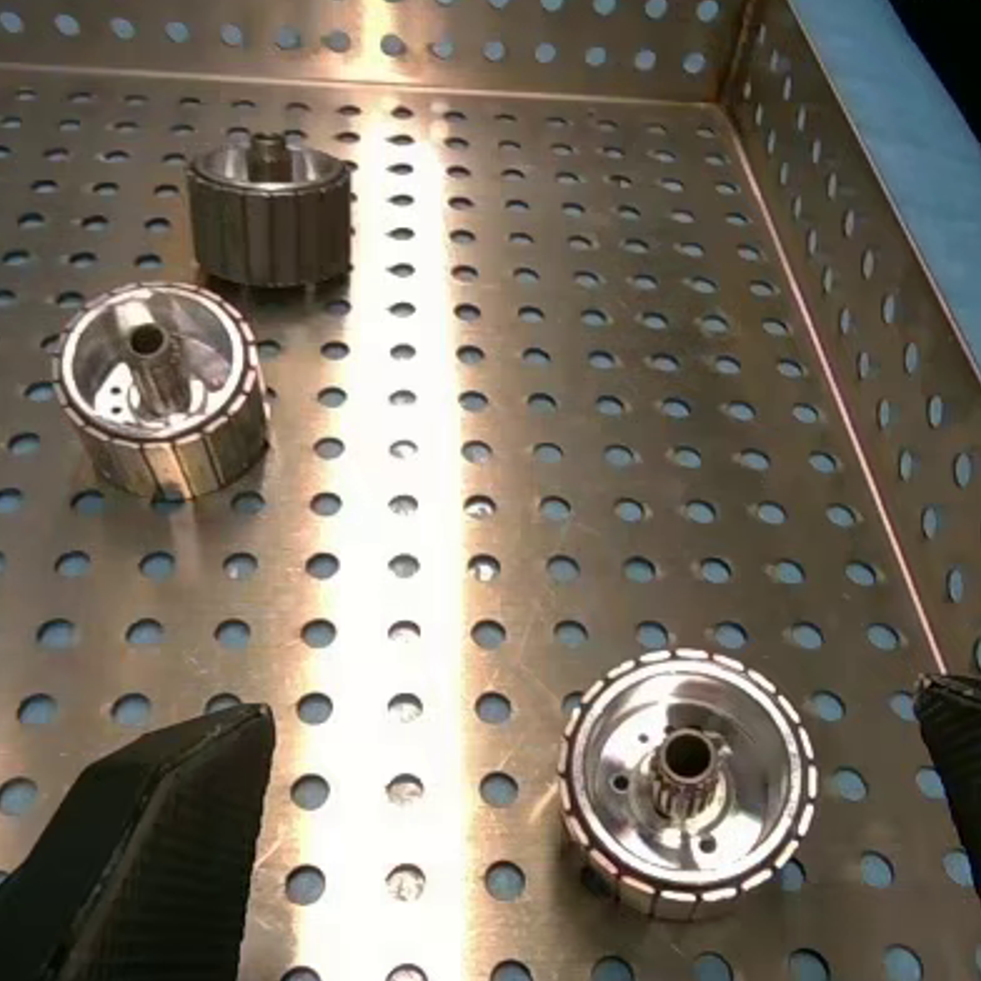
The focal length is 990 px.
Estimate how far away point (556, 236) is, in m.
0.260
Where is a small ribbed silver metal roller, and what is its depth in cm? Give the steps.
Pixel: (269, 201)
Edges: (191, 210), (349, 210)
Span in the image = 349 - 191 = 158 px
True span ≈ 3.7 cm
Distance from the camera = focal length × true span / span in the image = 990 × 3.7 / 158 = 23.2 cm
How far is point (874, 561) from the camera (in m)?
0.205
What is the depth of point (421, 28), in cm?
28.7
